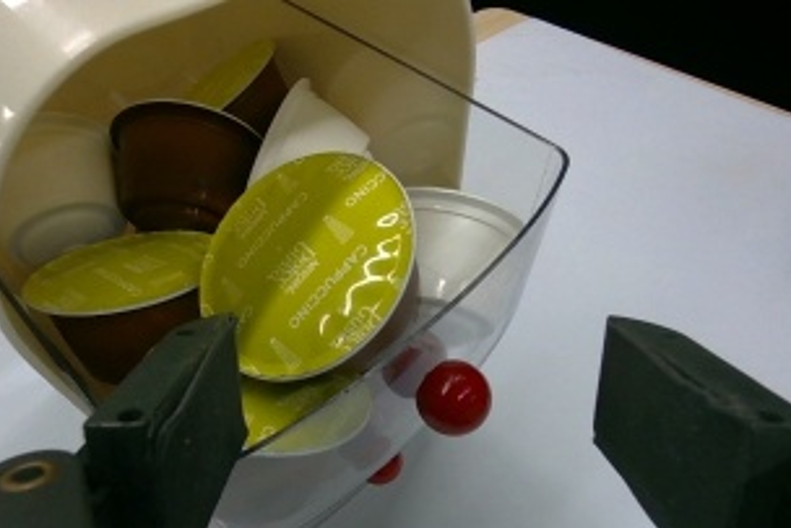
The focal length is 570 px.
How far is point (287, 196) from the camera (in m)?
0.15
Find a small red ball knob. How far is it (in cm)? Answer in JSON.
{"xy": [454, 396], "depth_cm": 13.5}
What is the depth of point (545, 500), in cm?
24.7
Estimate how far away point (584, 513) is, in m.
0.24
